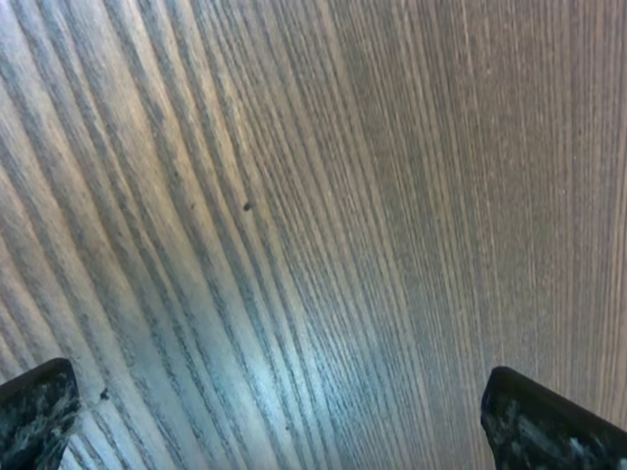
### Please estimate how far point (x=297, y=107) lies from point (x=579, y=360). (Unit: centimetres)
From point (x=297, y=107) to point (x=579, y=360) it is 16.3 centimeters.

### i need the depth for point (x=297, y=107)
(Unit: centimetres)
Point (x=297, y=107) appears at a camera distance of 10.8 centimeters.

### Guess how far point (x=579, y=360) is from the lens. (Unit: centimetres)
From where the picture was taken, point (x=579, y=360) is about 18.4 centimeters away.

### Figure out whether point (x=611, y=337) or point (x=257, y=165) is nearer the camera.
Looking at point (x=257, y=165) and point (x=611, y=337), the camera sits closer to point (x=257, y=165).

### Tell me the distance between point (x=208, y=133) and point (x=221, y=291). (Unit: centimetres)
Between point (x=208, y=133) and point (x=221, y=291), the distance is 4.4 centimeters.

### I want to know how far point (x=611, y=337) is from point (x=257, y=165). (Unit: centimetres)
Measured in 3D, the distance from point (x=611, y=337) to point (x=257, y=165) is 17.0 centimeters.

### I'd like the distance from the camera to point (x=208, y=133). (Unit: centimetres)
In this image, the depth of point (x=208, y=133) is roughly 10.3 centimeters.

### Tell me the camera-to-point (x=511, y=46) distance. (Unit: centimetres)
From the lens, point (x=511, y=46) is about 12.0 centimeters away.

